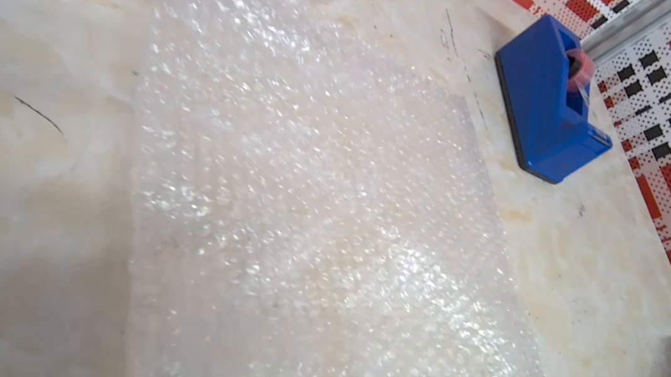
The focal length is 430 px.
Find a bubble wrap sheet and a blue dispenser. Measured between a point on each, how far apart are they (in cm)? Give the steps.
Bubble wrap sheet: at (325, 311), depth ≈ 23.8 cm
Blue dispenser: at (558, 142), depth ≈ 40.6 cm
Offset across the image ≈ 25.4 cm
Depth offset = 40.6 − 23.8 = 16.8 cm
Distance = √(offset across the image² + depth offset²) = √(25.4² + 16.8²) = 30.5 cm
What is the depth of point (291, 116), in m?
0.277
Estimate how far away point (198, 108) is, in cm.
24.1
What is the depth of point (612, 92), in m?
0.726
